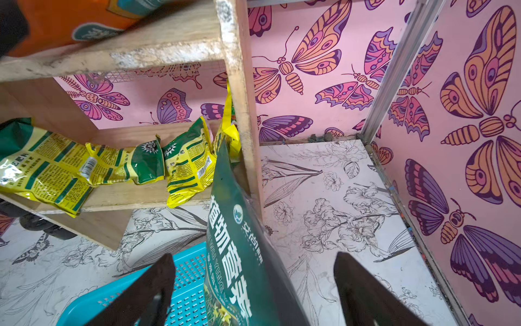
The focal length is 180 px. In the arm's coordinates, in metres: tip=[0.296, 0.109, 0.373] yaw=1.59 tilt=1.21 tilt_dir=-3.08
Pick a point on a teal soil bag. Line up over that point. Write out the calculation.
Teal soil bag: at (250, 295)
Where the gripper would land: (265, 290)
Error right in the picture ≈ -0.014 m
Error up in the picture ≈ -0.001 m
Picture right, in the arm's axes = (cos(yaw), sin(yaw)) = (cos(1.59), sin(1.59)) = (-0.019, 1.000)
Picture up, in the arm's axes = (-sin(yaw), cos(yaw)) = (-1.000, -0.019)
Move = error right × picture right + error up × picture up = -0.014 × (-0.019, 1.000) + (-0.001) × (-1.000, -0.019) = (0.001, -0.014) m
Target = tip + move = (0.296, 0.109) + (0.001, -0.014) = (0.297, 0.095) m
Length of the move = √(0.001² + (-0.014)²) = 0.014 m
Lined up to begin with (within 0.02 m)? 0.014 < 0.02, so yes
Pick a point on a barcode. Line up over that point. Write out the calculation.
Barcode: at (201, 171)
Where the gripper would land: (265, 290)
Error right in the picture ≈ -0.101 m
Error up in the picture ≈ 0.159 m
Picture right, in the arm's axes = (cos(yaw), sin(yaw)) = (cos(1.59), sin(1.59)) = (-0.019, 1.000)
Picture up, in the arm's axes = (-sin(yaw), cos(yaw)) = (-1.000, -0.019)
Move = error right × picture right + error up × picture up = -0.101 × (-0.019, 1.000) + 0.159 × (-1.000, -0.019) = (-0.157, -0.104) m
Target = tip + move = (0.296, 0.109) + (-0.157, -0.104) = (0.139, 0.005) m
Length of the move = √((-0.157)² + (-0.104)²) = 0.188 m
Lined up to begin with (within 0.02 m)? 0.188 ≥ 0.02, so no
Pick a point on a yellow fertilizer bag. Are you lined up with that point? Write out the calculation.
Yellow fertilizer bag: at (188, 155)
Where the gripper would land: (265, 290)
Error right in the picture ≈ -0.131 m
Error up in the picture ≈ 0.194 m
Picture right, in the arm's axes = (cos(yaw), sin(yaw)) = (cos(1.59), sin(1.59)) = (-0.019, 1.000)
Picture up, in the arm's axes = (-sin(yaw), cos(yaw)) = (-1.000, -0.019)
Move = error right × picture right + error up × picture up = -0.131 × (-0.019, 1.000) + 0.194 × (-1.000, -0.019) = (-0.192, -0.135) m
Target = tip + move = (0.296, 0.109) + (-0.192, -0.135) = (0.104, -0.026) m
Length of the move = √((-0.192)² + (-0.135)²) = 0.235 m
Lined up (within 0.02 m)? 0.235 ≥ 0.02, so no
